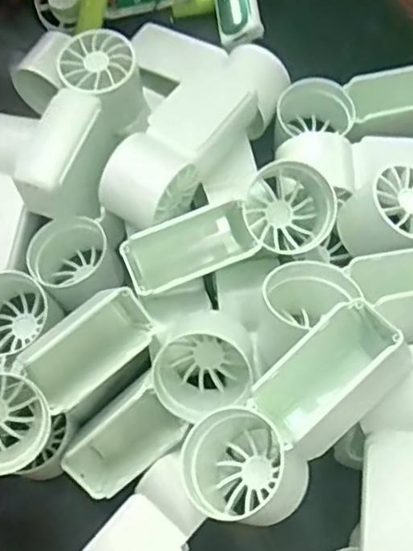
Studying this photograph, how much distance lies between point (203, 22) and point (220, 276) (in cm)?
19.5

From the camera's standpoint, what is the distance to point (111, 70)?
319mm

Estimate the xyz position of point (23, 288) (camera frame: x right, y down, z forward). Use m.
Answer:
(-0.092, 0.007, 0.317)

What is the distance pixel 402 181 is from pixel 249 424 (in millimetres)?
129

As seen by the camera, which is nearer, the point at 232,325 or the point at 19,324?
the point at 232,325

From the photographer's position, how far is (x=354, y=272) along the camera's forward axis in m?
0.268

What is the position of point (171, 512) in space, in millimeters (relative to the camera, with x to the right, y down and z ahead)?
(-15, 98, 257)

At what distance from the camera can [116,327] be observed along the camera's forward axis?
28.6cm

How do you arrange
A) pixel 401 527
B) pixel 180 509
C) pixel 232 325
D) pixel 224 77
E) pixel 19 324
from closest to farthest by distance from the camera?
pixel 401 527 → pixel 180 509 → pixel 232 325 → pixel 19 324 → pixel 224 77

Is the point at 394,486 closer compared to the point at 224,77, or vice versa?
the point at 394,486

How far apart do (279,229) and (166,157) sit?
6.5 centimetres

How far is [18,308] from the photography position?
1.061ft

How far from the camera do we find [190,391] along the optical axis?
0.282 meters

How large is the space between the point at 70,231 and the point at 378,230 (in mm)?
151

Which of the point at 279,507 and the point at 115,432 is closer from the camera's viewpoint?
the point at 279,507

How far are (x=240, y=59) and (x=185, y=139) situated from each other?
66 mm

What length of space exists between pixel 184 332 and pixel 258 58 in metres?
0.164

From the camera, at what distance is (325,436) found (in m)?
0.237

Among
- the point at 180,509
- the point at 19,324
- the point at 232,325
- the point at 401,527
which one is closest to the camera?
the point at 401,527

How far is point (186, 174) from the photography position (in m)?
0.290

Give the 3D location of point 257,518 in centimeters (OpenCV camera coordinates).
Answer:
(1.9, 9.2, 23.6)

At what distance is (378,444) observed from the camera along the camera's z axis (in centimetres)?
24.1

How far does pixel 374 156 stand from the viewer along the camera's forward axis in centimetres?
32.8
